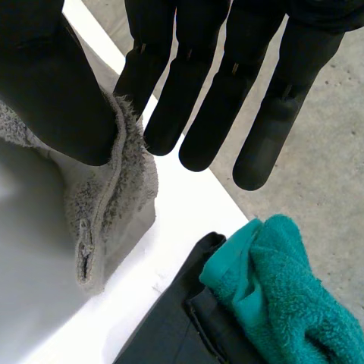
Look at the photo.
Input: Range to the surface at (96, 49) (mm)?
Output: 506
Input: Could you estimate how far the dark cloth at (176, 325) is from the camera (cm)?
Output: 23.3
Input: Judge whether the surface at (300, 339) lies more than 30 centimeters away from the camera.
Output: nope
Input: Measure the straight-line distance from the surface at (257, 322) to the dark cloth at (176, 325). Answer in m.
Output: 0.061
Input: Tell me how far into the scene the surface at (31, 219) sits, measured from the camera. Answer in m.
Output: 0.196
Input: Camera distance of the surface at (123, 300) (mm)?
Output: 227
